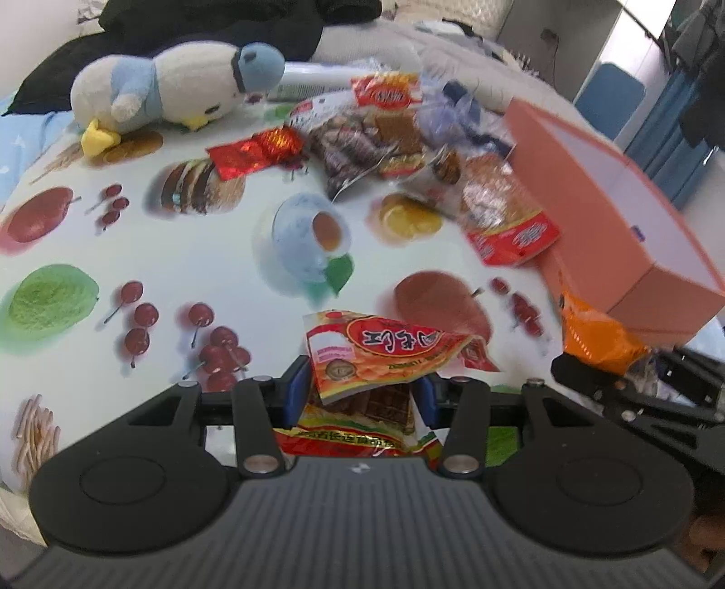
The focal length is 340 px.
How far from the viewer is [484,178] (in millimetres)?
392

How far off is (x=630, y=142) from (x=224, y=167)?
9.008 ft

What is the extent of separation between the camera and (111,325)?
0.605 feet

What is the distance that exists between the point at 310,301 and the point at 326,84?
370 mm

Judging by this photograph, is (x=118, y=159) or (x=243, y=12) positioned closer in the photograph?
(x=118, y=159)

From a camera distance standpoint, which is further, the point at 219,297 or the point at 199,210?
the point at 199,210

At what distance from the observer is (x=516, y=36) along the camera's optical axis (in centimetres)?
154.8

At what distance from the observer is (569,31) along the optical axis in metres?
1.377

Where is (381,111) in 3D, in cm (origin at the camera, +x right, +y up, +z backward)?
(2.4, 21.3, -37.8)

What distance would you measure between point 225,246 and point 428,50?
2.158 feet

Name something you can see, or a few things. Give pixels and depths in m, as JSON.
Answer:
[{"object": "orange packet", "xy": [598, 335], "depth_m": 0.153}, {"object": "pink box", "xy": [589, 218], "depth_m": 0.276}, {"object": "fruit-print tablecloth", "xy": [181, 254], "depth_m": 0.242}, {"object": "red-and-yellow snack packet", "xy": [376, 358], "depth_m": 0.138}]

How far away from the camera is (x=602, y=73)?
1.268 m

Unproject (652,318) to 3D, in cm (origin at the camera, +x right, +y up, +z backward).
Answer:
(30.8, -3.6, -26.1)

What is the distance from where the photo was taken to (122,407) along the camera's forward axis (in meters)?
0.154

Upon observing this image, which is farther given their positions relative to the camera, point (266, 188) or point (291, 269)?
point (266, 188)

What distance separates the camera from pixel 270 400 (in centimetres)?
10.0

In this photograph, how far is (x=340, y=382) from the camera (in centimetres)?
12.7

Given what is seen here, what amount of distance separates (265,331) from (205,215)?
13.2 centimetres
